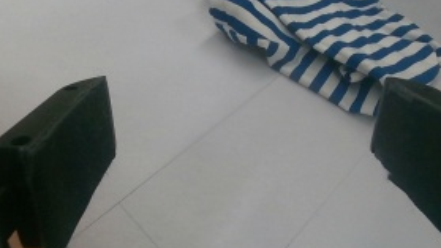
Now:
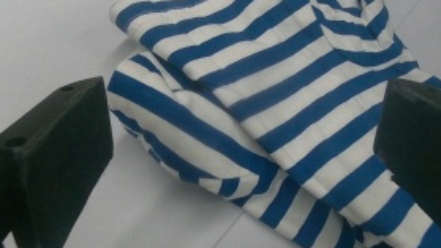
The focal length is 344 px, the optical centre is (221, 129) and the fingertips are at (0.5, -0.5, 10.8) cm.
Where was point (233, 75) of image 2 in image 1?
out of view
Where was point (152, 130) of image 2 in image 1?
[234, 14]
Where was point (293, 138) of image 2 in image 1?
[308, 28]
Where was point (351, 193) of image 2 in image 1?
[341, 46]
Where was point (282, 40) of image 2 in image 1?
out of view
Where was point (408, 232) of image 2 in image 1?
[370, 60]
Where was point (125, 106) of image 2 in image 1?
[221, 4]
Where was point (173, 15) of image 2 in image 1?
out of view
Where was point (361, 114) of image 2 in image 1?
[349, 23]
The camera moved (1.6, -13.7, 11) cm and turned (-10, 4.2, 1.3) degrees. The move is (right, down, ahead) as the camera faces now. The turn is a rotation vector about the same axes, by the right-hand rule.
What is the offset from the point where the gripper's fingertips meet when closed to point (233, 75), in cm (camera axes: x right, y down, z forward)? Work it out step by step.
Same point in image 1: out of view, so can't triangulate
Depth ≈ 15.8 cm
Right of the camera = (x - centre x) · depth / focal length = (233 - 221) · 15.8 / 344 = 0.6 cm
Down from the camera = (y - centre y) · depth / focal length = (75 - 129) · 15.8 / 344 = -2.5 cm
Offset = (right, down, depth) - fingertips = (0.6, -2.5, 15.8) - (0.5, -0.5, 10.8) = (0.1, -2.0, 5.0) cm
Would the fingertips close on that exact spot? no
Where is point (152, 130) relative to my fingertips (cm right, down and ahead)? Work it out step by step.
Same point in image 1: (234, 14)
Lens distortion: small
With the camera's turn undone = (234, 14) rotated by (10, -4.2, -1.3) degrees = (205, -58)
Disparity in y = -58 - 130 = -188 px
Pixels from centre = -58 - 129 = -187 px
Depth = (focal length · move down - pixels from centre · move ahead) / disparity = (344 · (-13.7) - (-187) · 11) / (-188) = (-4712.8 - (-2057)) / (-188) = -2655.8 / (-188) = 14.1 cm
Right of the camera = (x - centre x) · depth / focal length = (152 - 221) · 14.1 / 344 = -2.8 cm
Down from the camera = (y - centre y) · depth / focal length = (130 - 129) · 14.1 / 344 = 0.0 cm
Offset = (right, down, depth) - fingertips = (-2.8, 0.0, 14.1) - (0.5, -0.5, 10.8) = (-3.3, 0.5, 3.3) cm
Would the fingertips close on that exact spot? no
